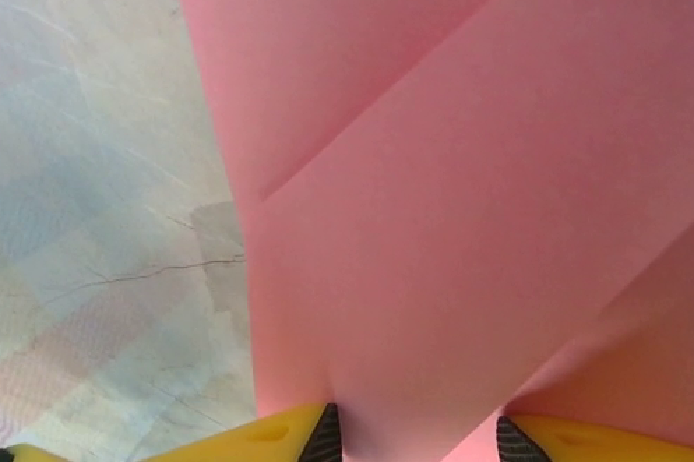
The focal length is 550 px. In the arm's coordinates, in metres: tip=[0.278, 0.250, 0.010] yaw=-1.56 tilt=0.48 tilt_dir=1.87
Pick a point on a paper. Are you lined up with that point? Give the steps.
Paper: pixel (538, 166)
Going straight down, the gripper lands at: (433, 420)
Offset right in the picture ≈ 0.013 m
Offset up in the picture ≈ 0.052 m
Picture right, in the arm's axes = (cos(yaw), sin(yaw)) = (cos(-1.56), sin(-1.56)) = (0.011, -1.000)
Picture up, in the arm's axes = (-sin(yaw), cos(yaw)) = (1.000, 0.011)
Move = offset right × picture right + offset up × picture up = 0.013 × (0.011, -1.000) + 0.052 × (1.000, 0.011) = (0.052, -0.012) m
Goal = tip + move = (0.278, 0.250) + (0.052, -0.012) = (0.330, 0.238) m
Length of the move = √(0.052² + (-0.012)²) = 0.053 m
Lined up (within 0.02 m)? 0.053 ≥ 0.02, so no
